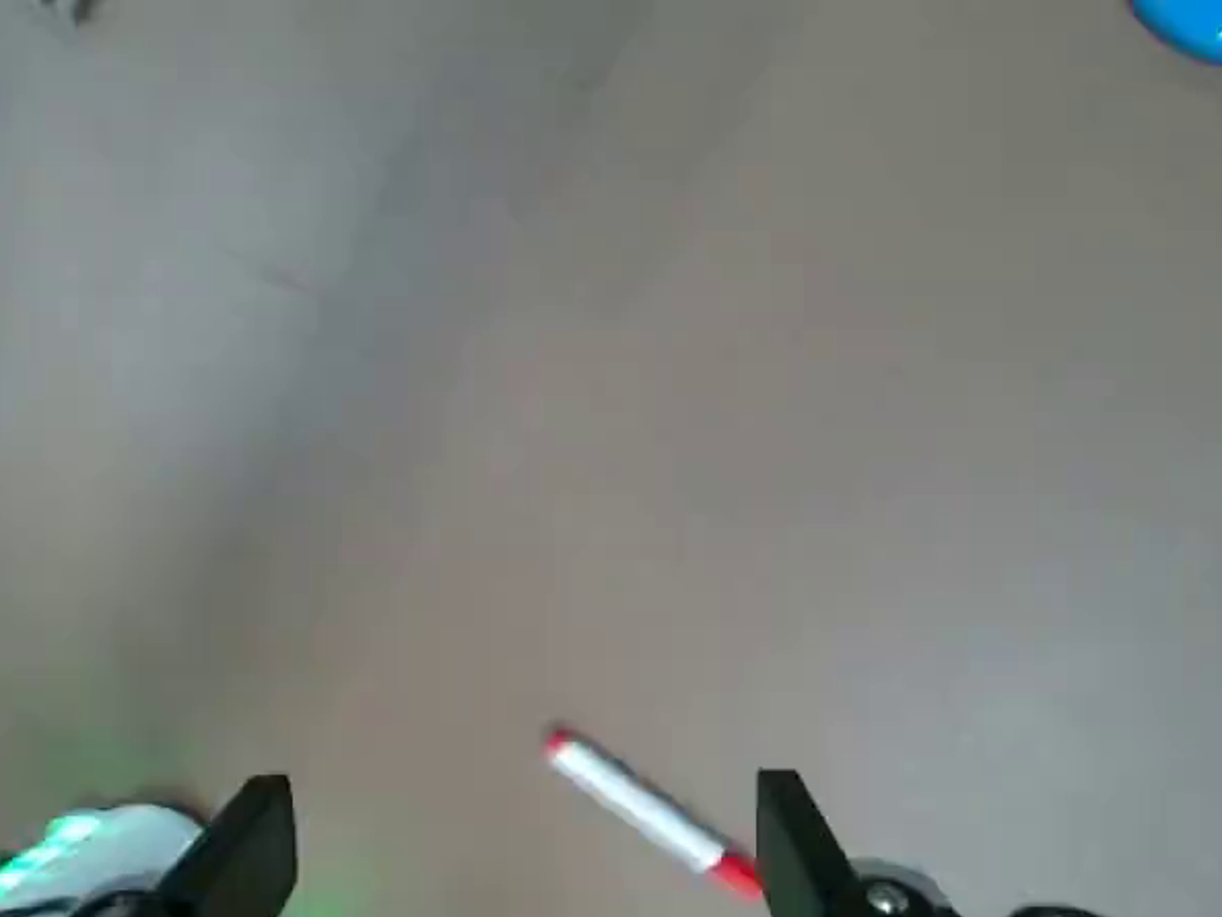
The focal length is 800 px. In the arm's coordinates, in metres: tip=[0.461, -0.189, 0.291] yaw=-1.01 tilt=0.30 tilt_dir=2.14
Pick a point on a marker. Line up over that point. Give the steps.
Marker: at (666, 825)
Where the gripper would land: (721, 539)
Offset right in the picture ~ -0.028 m
Offset up in the picture ~ -0.168 m
Picture right, in the arm's axes = (cos(yaw), sin(yaw)) = (cos(-1.01), sin(-1.01)) = (0.532, -0.847)
Picture up, in the arm's axes = (-sin(yaw), cos(yaw)) = (0.847, 0.532)
Move = offset right * picture right + offset up * picture up = -0.028 * (0.532, -0.847) + (-0.168) * (0.847, 0.532) = (-0.157, -0.066) m
Target = tip + move = (0.461, -0.189) + (-0.157, -0.066) = (0.304, -0.255) m
Length of the move = sqrt((-0.157)**2 + (-0.066)**2) = 0.170 m
Lined up already (within 0.02 m)? 0.170 >= 0.02, so no
